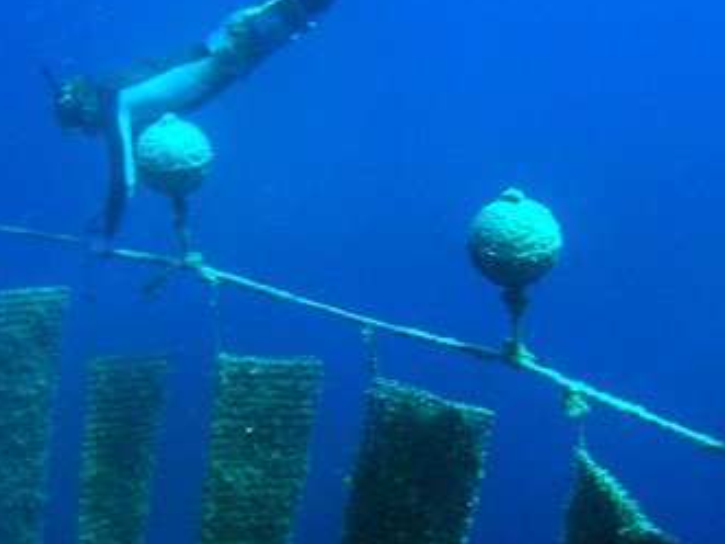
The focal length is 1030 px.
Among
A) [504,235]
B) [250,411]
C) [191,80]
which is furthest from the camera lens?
[191,80]

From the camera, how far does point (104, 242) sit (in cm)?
484

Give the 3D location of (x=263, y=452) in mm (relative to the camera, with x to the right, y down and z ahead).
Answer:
(-323, 594, 3401)

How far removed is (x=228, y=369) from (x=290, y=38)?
170 inches

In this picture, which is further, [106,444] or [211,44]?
[211,44]

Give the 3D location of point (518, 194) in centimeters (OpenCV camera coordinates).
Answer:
(43, -22, 285)

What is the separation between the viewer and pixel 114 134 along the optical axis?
19.5 ft

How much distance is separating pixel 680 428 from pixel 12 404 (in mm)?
2846

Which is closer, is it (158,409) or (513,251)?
(513,251)

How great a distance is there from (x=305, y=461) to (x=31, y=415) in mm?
1531

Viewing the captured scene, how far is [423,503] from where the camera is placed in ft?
9.57

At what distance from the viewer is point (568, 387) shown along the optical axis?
2.93m

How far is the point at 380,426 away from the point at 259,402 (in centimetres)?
57

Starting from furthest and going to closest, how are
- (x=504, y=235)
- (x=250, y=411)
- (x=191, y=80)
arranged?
(x=191, y=80) → (x=250, y=411) → (x=504, y=235)

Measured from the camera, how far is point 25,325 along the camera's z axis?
14.3 feet

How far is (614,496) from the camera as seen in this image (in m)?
2.44

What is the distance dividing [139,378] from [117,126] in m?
2.56

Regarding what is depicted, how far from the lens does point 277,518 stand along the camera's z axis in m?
3.43

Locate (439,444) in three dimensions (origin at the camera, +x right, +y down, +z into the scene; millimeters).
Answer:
(215, 482, 2886)

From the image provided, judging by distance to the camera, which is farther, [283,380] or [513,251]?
[283,380]

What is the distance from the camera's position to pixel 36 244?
61.6ft

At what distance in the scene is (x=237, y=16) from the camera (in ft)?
23.4

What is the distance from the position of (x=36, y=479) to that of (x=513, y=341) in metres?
2.41
